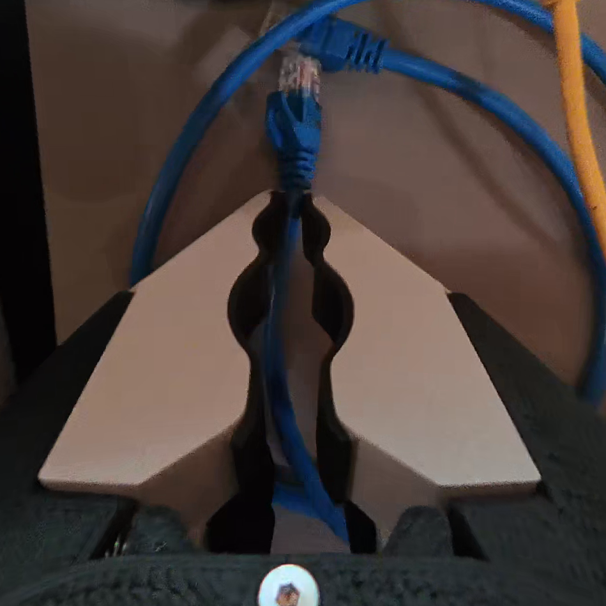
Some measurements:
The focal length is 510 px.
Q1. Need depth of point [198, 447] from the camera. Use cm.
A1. 7.1

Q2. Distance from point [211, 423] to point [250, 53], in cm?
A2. 11.3

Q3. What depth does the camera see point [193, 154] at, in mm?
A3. 155

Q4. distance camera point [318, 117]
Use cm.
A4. 14.9

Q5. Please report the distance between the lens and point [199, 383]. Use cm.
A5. 8.0

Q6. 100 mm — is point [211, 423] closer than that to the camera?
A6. Yep.

